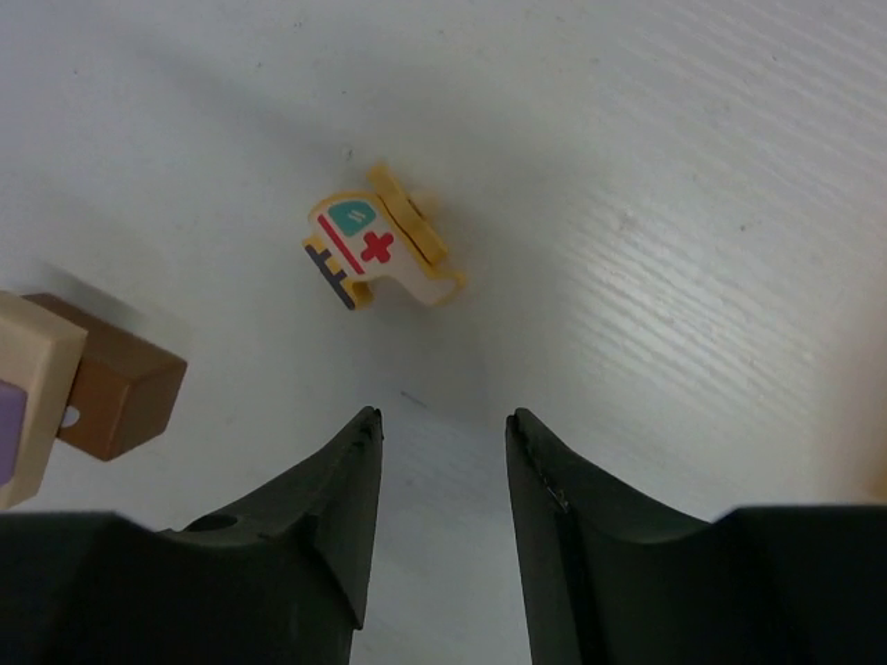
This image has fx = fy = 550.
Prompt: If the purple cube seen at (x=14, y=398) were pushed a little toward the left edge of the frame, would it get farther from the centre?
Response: Yes

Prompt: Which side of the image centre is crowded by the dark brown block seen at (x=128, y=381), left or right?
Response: Left

